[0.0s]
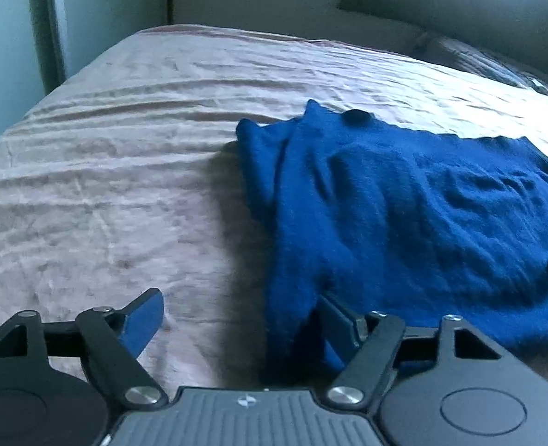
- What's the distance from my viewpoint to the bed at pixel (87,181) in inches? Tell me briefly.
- Around 9.0 inches.
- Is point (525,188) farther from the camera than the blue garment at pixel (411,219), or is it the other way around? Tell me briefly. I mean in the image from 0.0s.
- Point (525,188), by depth.
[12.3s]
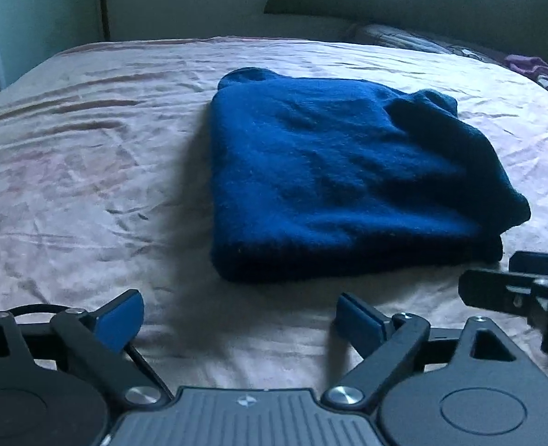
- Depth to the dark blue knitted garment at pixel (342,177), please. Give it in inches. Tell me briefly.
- Close to 7.8 inches.
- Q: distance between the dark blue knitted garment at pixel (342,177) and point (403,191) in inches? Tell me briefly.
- Best guess: 1.5 inches.
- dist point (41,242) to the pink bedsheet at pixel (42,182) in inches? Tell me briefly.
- Roughly 2.9 inches in a straight line.
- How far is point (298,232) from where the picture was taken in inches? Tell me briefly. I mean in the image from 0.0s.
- About 7.4 inches from the camera.
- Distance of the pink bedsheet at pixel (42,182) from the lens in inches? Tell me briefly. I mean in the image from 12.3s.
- Depth: 8.6 inches.
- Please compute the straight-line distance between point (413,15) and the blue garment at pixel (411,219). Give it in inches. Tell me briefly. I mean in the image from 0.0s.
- Just about 53.5 inches.
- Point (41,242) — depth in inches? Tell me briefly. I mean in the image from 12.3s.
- Maybe 6.8 inches.
